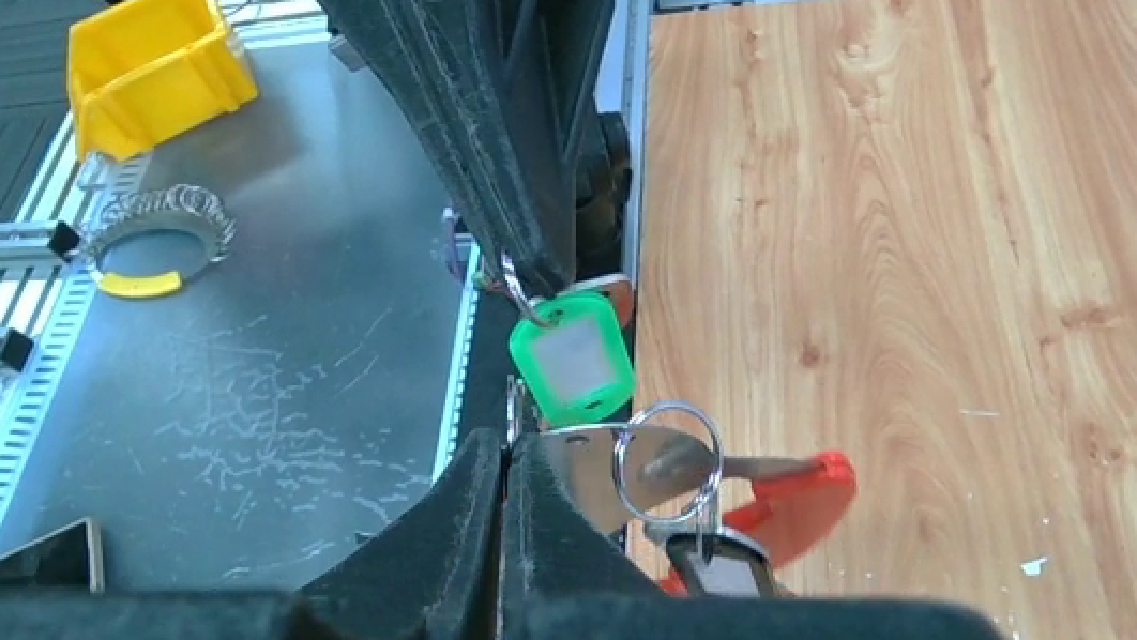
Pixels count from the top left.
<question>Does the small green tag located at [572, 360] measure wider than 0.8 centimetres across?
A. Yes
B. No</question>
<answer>A. Yes</answer>
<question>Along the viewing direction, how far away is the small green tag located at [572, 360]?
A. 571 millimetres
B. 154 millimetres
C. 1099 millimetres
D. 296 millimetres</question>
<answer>B. 154 millimetres</answer>
